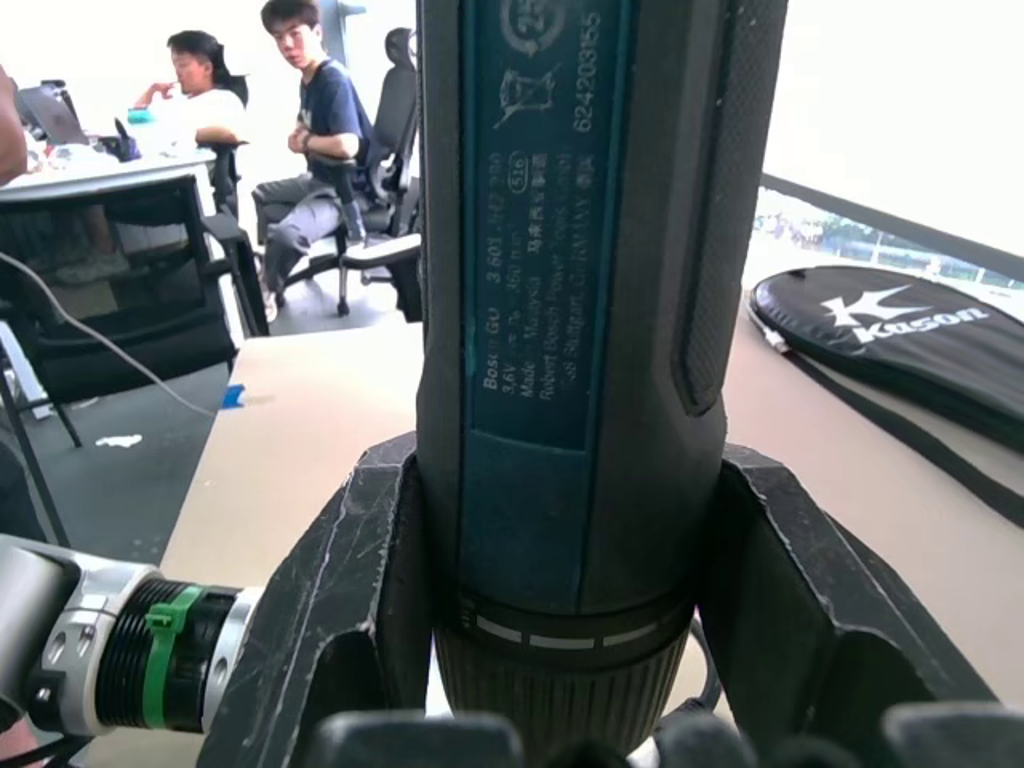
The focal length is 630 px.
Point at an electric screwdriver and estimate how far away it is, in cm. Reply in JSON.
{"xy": [596, 128], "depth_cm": 5.6}
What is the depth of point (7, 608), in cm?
24.4
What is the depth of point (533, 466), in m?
0.066
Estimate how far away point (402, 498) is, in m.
0.072
